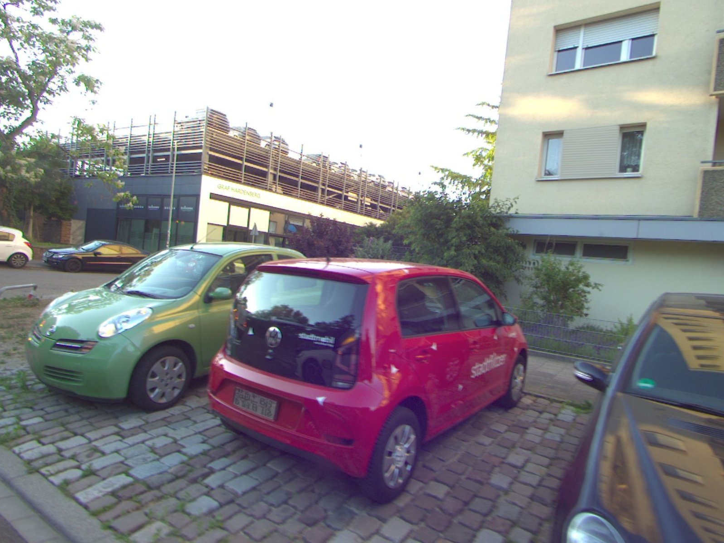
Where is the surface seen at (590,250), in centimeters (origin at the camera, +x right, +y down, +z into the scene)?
(589, -51, 1153)

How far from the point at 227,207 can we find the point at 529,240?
2171 cm

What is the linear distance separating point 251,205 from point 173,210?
16.3 feet

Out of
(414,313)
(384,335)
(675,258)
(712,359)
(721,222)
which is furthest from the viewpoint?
(675,258)

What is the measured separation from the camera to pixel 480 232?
37.8 feet

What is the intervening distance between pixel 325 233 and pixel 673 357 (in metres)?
10.6

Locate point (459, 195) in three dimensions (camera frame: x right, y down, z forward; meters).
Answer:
(2.54, -1.90, 11.73)

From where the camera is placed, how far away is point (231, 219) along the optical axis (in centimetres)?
2957

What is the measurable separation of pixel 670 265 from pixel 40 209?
3621 cm

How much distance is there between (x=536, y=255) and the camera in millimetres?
12309

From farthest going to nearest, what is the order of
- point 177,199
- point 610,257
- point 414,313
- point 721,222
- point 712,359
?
point 177,199, point 610,257, point 721,222, point 712,359, point 414,313

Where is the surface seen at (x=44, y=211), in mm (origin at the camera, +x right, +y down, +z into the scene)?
(-21074, -3786, 29850)

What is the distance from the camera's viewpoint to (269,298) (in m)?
3.58

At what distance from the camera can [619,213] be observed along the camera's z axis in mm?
11017

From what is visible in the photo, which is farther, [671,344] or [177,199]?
[177,199]

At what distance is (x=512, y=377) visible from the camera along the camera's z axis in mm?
4553

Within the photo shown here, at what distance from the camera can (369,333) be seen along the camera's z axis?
270 centimetres

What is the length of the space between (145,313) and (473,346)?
2937 millimetres

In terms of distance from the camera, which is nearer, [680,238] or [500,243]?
[680,238]

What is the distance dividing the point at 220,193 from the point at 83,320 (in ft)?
85.3

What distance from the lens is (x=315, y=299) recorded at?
9.92ft

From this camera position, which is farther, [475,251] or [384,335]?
[475,251]

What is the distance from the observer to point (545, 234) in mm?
11385
